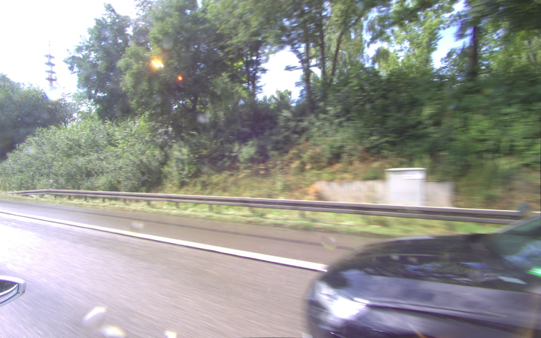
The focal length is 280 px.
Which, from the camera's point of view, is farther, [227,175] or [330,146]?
[227,175]

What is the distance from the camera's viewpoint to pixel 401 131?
11.8 meters

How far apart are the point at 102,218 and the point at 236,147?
799cm

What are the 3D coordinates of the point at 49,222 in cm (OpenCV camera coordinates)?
(-738, 154, 922)

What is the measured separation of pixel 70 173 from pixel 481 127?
2616 centimetres

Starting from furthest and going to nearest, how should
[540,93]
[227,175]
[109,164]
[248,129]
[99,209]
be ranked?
[109,164] > [248,129] > [227,175] > [99,209] > [540,93]

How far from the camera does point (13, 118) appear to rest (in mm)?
38009

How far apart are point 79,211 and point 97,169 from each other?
1005 cm

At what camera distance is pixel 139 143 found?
67.3 feet

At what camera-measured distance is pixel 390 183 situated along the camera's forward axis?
9038 millimetres

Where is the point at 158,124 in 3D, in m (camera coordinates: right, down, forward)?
(-9.16, -3.90, 22.47)

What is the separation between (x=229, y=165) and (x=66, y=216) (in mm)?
7945

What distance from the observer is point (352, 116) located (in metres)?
14.6

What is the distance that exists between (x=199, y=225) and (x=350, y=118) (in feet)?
31.8

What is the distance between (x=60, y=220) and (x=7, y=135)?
44337mm

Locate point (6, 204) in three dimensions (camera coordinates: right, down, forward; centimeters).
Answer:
(-1440, 161, 1505)

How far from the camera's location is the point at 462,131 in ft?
34.4

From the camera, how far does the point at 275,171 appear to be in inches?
578

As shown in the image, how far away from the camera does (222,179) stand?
590 inches

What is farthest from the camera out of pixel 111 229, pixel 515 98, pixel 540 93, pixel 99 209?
pixel 99 209

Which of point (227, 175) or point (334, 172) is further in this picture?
point (227, 175)

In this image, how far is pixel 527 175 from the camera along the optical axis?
8.83 metres

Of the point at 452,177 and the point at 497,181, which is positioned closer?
the point at 497,181
